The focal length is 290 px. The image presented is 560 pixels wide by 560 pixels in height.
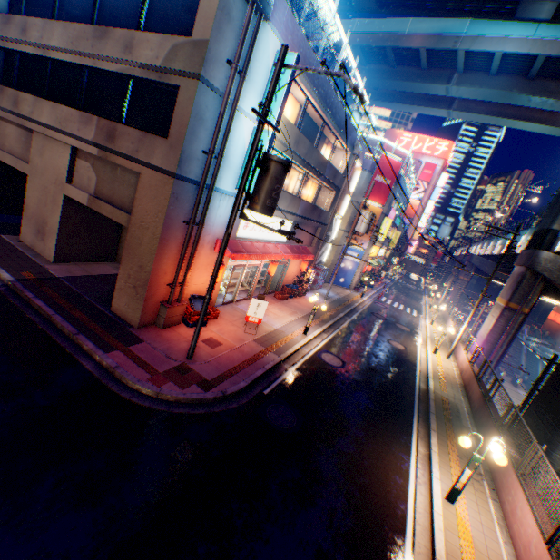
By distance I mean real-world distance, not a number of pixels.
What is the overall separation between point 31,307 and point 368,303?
26557 millimetres

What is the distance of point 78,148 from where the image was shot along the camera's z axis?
1254 centimetres

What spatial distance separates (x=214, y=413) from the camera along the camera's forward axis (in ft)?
28.0

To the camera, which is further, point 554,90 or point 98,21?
point 554,90

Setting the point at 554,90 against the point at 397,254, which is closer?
the point at 554,90

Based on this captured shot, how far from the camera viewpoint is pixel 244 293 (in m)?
18.8

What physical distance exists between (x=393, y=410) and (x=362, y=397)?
1.35 m

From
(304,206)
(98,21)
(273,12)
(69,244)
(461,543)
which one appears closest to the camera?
(461,543)

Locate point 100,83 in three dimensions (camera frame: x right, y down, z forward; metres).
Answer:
(-7.30, -7.97, 11.83)

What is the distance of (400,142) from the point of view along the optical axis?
239ft

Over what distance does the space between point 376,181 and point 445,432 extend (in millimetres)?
23310

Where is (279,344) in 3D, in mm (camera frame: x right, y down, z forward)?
(-41, 3031, 13668)

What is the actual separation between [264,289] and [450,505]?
15304mm

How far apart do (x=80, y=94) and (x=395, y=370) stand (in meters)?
19.4

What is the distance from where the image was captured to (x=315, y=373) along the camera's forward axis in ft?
41.8

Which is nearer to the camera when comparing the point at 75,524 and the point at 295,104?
the point at 75,524

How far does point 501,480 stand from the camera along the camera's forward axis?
9.14 metres

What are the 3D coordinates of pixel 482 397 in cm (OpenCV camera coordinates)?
(937, 546, 1342)

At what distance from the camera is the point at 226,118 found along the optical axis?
10.4 metres

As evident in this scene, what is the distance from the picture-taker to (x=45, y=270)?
12627mm

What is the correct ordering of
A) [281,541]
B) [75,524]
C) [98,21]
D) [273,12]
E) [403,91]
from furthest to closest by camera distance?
[403,91] → [98,21] → [273,12] → [281,541] → [75,524]

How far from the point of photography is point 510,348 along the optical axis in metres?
47.4

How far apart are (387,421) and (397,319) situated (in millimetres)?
17666
